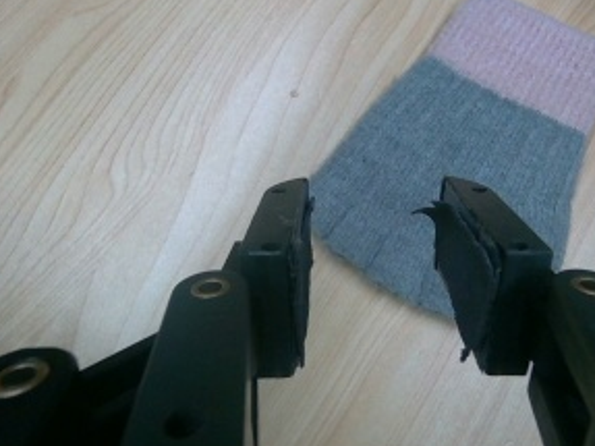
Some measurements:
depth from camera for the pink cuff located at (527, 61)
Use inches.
8.3 in
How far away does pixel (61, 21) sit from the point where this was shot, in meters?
0.244 m
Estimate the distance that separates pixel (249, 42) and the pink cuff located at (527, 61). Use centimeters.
14.0 cm
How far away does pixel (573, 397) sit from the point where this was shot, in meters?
0.067 m
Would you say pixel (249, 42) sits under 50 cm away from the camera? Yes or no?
Yes
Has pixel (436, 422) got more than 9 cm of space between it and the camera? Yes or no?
Yes
